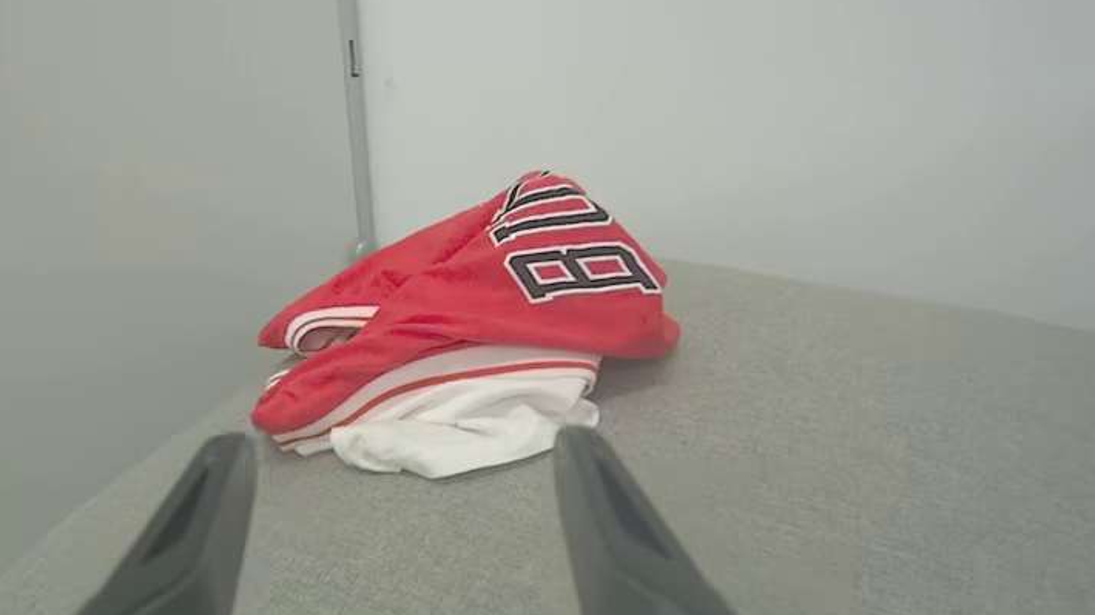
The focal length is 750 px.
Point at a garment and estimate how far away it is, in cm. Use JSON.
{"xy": [452, 339], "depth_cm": 35.2}
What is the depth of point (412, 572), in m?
0.291
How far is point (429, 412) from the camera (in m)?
0.350
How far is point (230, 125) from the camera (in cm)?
72.1
